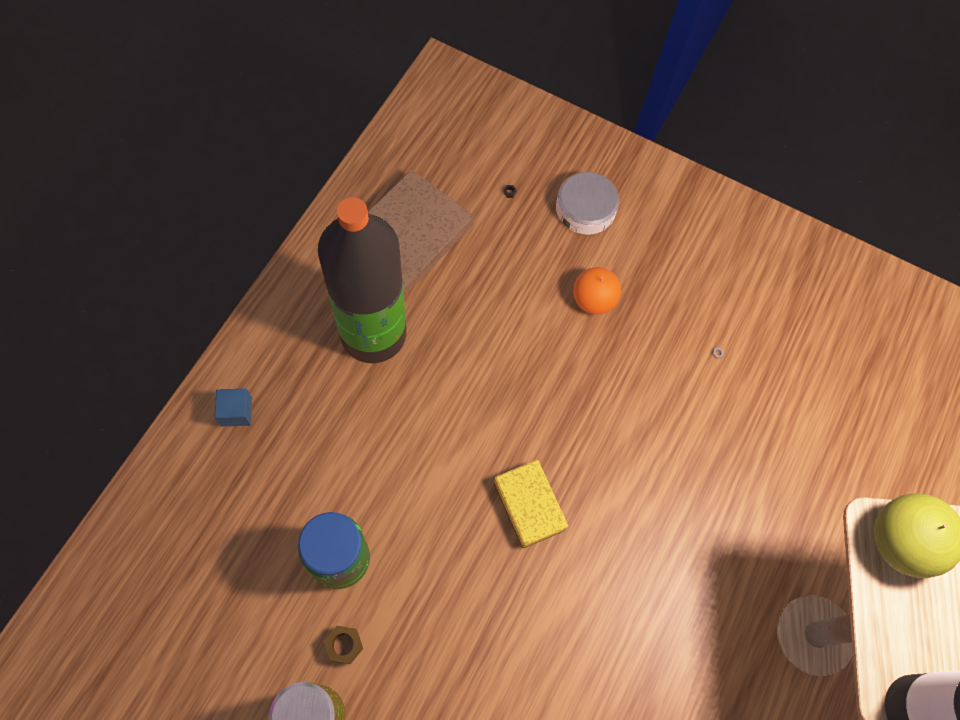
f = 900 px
The sponge seen at 530,504 closer than point 413,172? Reply YES or NO.
YES.

Check: the nut seen at 331,642 nearer than 0.53 metres to camera? Reply YES or NO.
NO.

I need to know: is point 41,197 over 1 metre from the camera? Reply YES or NO.
YES.

Does point 358,541 lie farther from the camera than the can seen at 587,203? Reply YES or NO.
NO.

Which is at less depth: point 928,190 or point 888,299?
That would be point 888,299.

